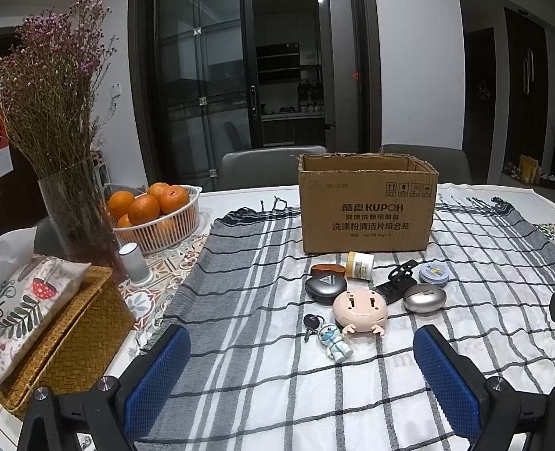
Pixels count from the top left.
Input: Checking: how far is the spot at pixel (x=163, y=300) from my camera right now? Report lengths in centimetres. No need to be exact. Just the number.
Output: 40
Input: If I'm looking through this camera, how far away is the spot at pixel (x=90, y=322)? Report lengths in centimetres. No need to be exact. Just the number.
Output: 27
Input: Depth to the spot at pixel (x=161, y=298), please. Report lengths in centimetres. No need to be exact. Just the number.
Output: 41
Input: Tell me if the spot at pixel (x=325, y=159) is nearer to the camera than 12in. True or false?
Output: false
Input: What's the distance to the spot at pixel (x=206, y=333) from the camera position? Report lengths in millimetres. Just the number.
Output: 331
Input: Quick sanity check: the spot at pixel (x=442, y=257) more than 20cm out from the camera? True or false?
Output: true
